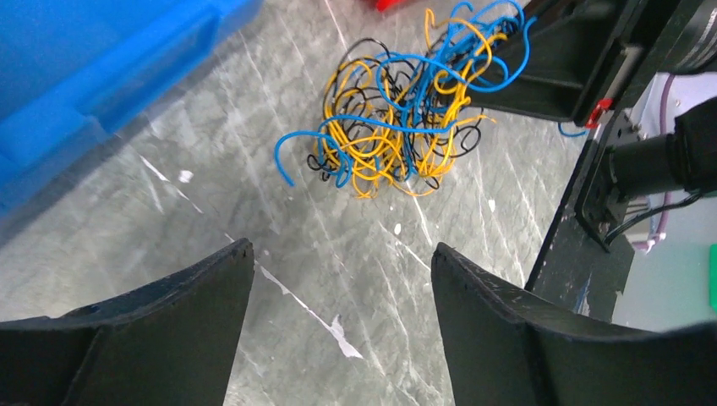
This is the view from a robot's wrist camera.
* **camera depth of the spot at pixel (274,113):** 9.1 inches
* **farther from camera (the spot at pixel (545,52) vs the spot at pixel (565,269)):** the spot at pixel (565,269)
* **depth of the spot at pixel (186,32):** 6.2 inches
